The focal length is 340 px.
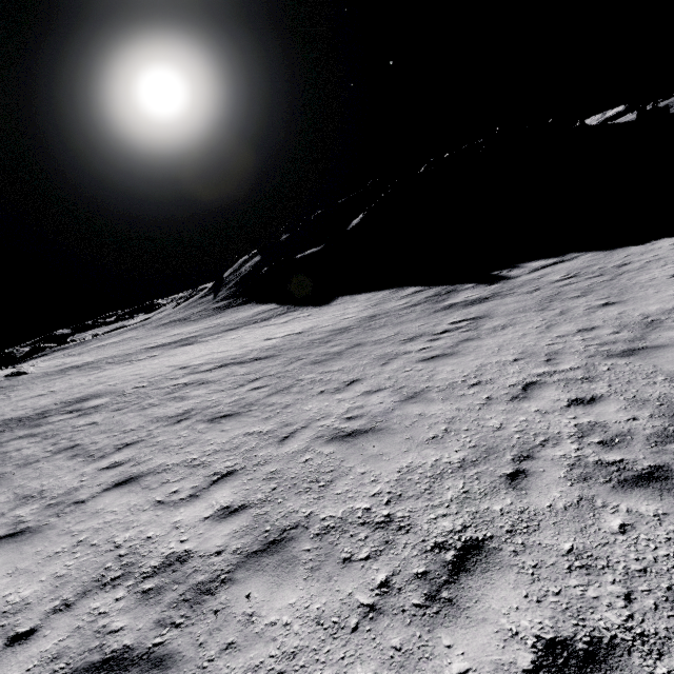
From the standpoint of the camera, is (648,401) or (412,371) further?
(412,371)

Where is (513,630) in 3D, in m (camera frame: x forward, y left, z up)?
(2.62, -1.37, -2.28)

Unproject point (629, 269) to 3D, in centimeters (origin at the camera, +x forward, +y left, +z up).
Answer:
(1312, -1138, 264)

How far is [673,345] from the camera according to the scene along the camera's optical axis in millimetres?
6664

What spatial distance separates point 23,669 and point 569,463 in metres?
6.23

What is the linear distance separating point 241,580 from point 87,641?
60.9 inches

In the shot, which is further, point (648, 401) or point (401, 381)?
point (401, 381)

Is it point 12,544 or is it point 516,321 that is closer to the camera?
point 12,544

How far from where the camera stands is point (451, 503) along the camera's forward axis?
13.3ft

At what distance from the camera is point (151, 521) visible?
5094 mm

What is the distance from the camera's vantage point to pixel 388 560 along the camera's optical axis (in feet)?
11.4

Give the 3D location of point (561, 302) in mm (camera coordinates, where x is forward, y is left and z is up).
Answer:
(11445, -7636, 1162)

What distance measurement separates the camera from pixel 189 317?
47531mm

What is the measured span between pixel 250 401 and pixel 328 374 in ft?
7.87

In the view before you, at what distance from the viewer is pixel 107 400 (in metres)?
13.6

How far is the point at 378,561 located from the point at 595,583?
6.15 ft

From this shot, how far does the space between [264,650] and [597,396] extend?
5862 mm

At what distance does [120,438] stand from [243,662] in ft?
25.9

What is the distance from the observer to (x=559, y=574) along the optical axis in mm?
2945

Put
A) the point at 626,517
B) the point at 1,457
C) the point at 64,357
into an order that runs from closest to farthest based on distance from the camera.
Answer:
the point at 626,517, the point at 1,457, the point at 64,357

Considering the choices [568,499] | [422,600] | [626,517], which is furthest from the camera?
[568,499]

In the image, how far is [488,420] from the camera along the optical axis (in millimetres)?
5633

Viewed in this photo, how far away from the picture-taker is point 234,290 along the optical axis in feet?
175
